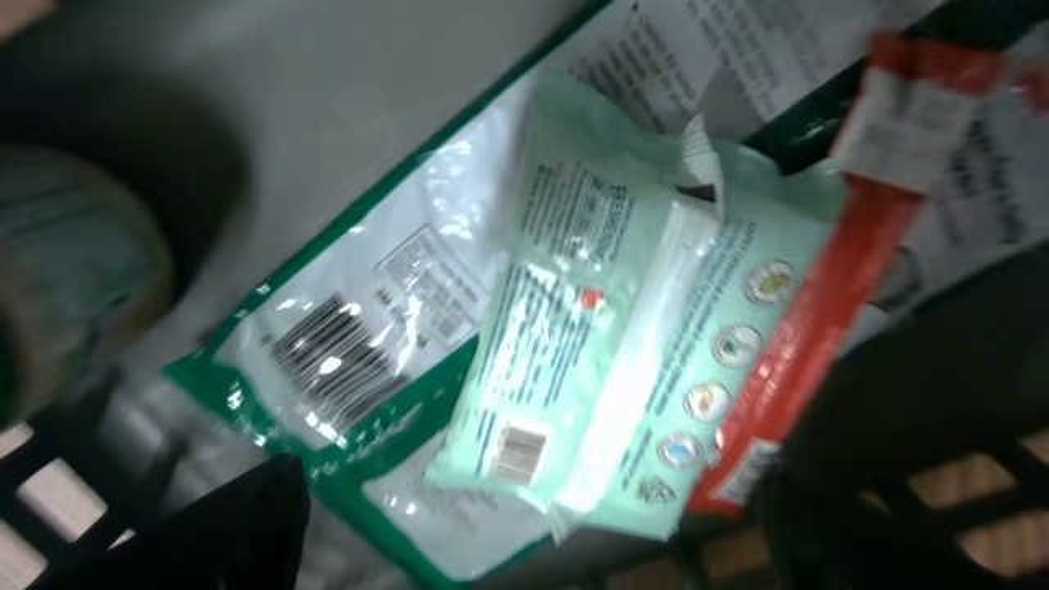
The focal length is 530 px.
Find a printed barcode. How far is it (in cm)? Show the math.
Location: (330, 358)
Opposite edges: (306, 318), (369, 411)
Size in the image = √((369 − 306)² + (411 − 318)²) = 112 px
Actual size ≈ 3.6 cm
Depth = focal length × actual size ÷ size in the image = 530 × 3.6 ÷ 112 = 17.0 cm
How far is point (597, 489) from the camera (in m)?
0.165
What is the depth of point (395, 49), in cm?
14.4
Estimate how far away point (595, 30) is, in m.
0.135
